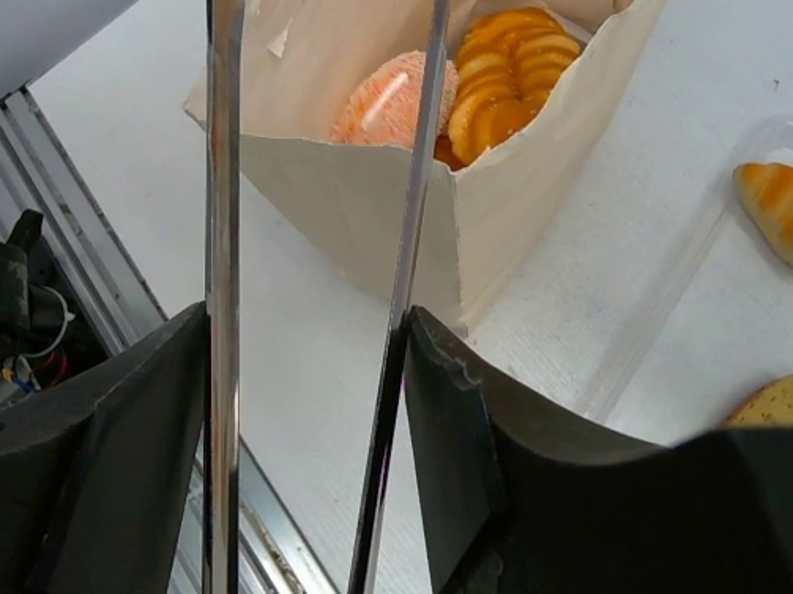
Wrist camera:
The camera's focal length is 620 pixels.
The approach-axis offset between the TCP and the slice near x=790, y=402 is 10.2 cm.
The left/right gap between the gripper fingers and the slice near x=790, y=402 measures 31.7 cm right.
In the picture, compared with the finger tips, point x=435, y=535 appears lower.
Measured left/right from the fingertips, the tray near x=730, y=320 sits 30.5 cm right.
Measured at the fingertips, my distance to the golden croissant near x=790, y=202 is 43.8 cm.
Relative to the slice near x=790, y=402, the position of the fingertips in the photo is higher.
